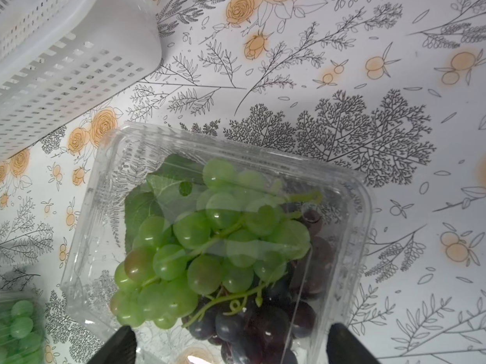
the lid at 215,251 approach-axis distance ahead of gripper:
0.049 meters
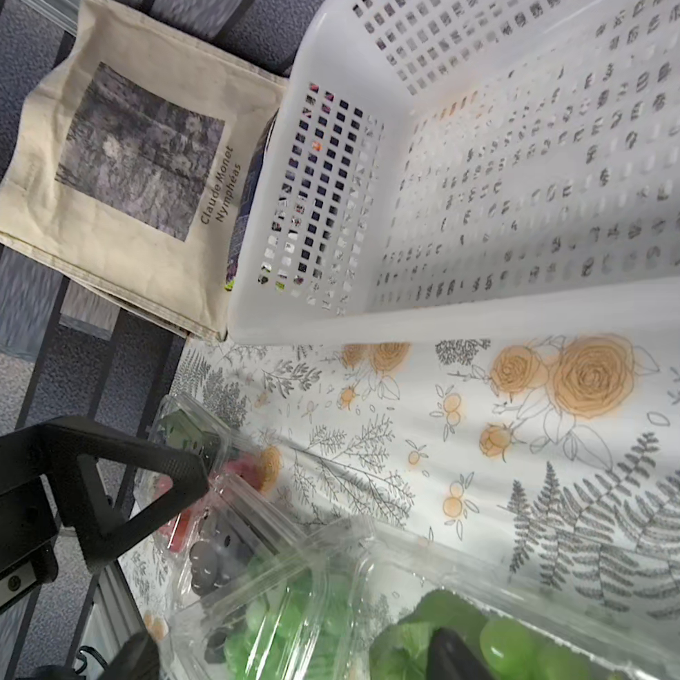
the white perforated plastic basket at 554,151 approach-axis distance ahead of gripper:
0.245 meters
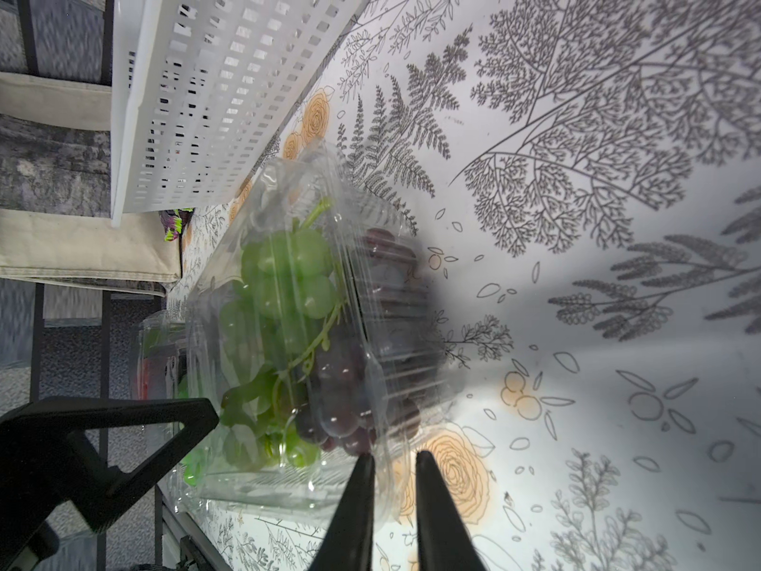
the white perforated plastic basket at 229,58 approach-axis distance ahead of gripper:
0.169 meters
